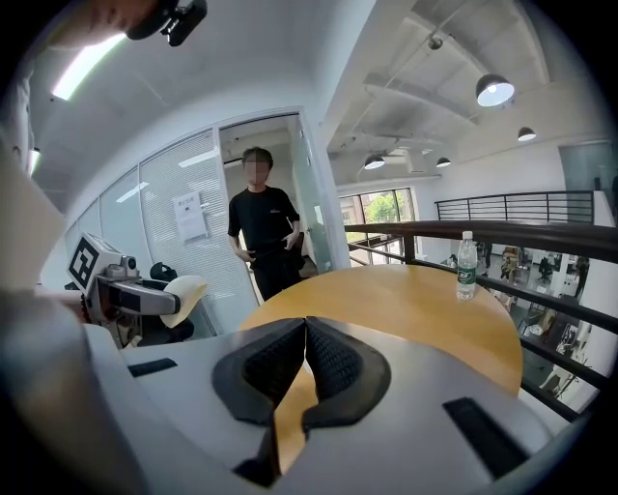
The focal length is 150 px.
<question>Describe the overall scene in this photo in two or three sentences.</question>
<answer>A gripper with black jaws points toward a wooden table on an upper level beside a dark railing. A person in dark clothes stands near a doorway in a glass partition, with their face blurred. Beyond the railing is an open, bright space with hanging lamps and a cluttered lower floor.</answer>
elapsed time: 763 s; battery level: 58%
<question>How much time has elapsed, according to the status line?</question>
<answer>The elapsed time is 763 s.</answer>
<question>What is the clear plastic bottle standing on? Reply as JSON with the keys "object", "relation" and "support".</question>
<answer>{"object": "clear plastic bottle", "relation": "on", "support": "wooden table"}</answer>
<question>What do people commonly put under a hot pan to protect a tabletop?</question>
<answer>A trivet</answer>
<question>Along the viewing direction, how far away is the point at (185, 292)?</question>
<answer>I'd estimate 14 cm.</answer>
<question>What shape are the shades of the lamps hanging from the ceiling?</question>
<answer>The lamp shades are dome-shaped.</answer>
